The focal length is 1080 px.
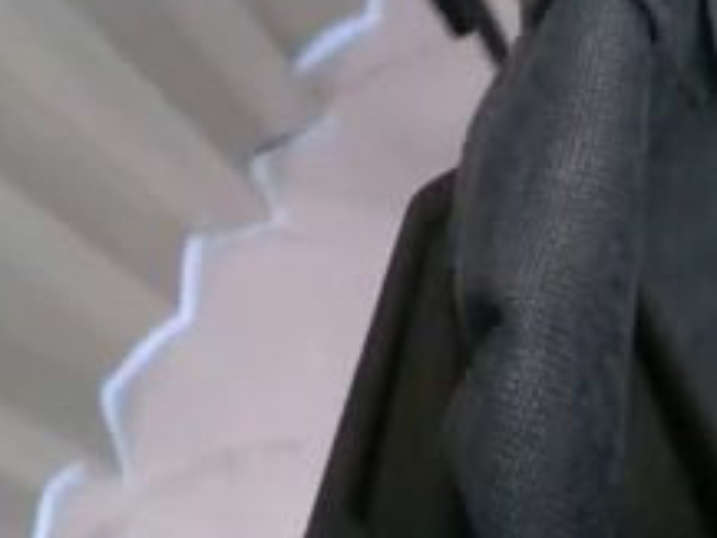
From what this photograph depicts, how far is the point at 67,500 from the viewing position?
1458mm

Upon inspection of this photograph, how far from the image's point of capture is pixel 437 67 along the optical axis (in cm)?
159.4

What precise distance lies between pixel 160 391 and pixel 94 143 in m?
0.352

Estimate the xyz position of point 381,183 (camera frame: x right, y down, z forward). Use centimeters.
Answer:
(3.6, -12.0, 151.5)

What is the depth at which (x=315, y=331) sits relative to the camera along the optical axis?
1.431m

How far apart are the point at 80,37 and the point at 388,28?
21.50 inches

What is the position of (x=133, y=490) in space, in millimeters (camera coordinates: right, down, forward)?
(-291, 291, 1429)

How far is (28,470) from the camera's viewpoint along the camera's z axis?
4.646 ft

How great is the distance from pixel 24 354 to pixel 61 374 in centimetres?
7.0

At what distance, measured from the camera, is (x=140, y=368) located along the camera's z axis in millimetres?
1518

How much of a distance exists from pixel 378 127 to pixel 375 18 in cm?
22.9

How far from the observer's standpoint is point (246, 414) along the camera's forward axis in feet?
4.636

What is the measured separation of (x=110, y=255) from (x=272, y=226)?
0.241 metres

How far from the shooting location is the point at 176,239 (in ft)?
5.024

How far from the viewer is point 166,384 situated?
149.0 cm

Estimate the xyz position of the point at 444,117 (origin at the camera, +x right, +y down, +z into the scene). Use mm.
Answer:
(126, -217, 1535)

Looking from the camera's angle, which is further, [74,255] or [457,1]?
[74,255]

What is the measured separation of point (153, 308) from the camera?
151.2 cm

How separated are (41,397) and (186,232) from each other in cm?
30.9
